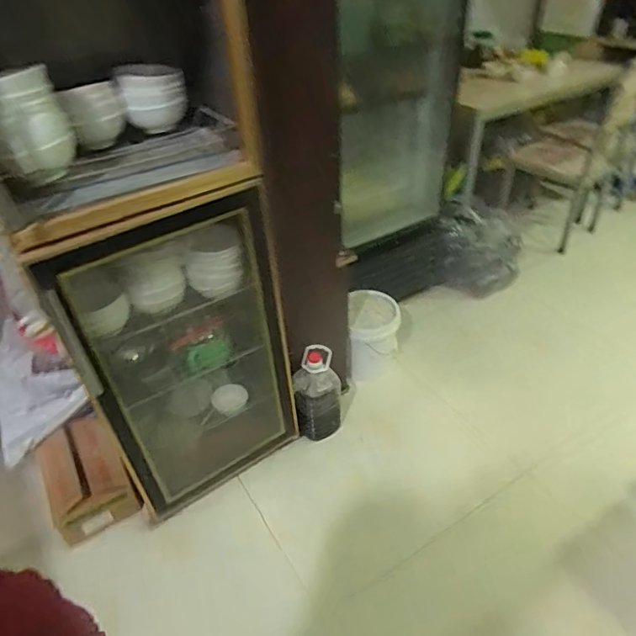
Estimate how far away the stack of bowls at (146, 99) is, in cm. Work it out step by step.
Opposite edges: (119, 99), (188, 99)
Actual span ≈ 15.9 cm
Apparent span = 188 - 119 = 69 px
Focal length ≈ 490 px
Distance from the camera = focal length × actual span / apparent span = 490 × 15.9 / 69 = 112.9 cm
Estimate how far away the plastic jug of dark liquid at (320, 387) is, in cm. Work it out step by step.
Opposite edges: (311, 345), (325, 439)
Actual span ≈ 33.0 cm
Apparent span = √((325 - 311)² + (439 - 345)²) = 95 px
Distance from the camera = focal length × actual span / apparent span = 490 × 33.0 / 95 = 170.2 cm
